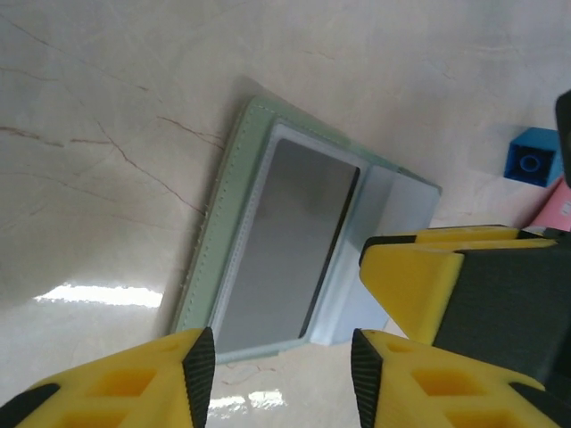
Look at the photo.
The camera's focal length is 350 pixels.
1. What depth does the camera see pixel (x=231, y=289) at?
13.3 cm
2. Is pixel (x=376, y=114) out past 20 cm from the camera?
No
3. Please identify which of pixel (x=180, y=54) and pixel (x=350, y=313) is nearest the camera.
Pixel (x=180, y=54)
